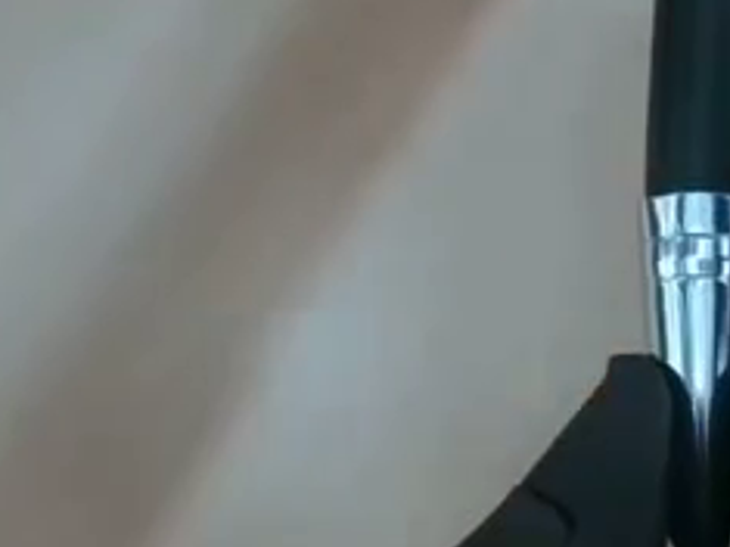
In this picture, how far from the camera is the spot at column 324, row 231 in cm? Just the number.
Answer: 15.8
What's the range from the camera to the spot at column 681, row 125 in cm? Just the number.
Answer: 9.6
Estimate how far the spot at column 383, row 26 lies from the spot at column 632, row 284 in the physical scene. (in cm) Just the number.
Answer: 5.7
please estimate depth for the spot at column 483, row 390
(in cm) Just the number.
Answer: 15.0
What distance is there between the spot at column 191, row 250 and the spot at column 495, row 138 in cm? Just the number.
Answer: 4.8
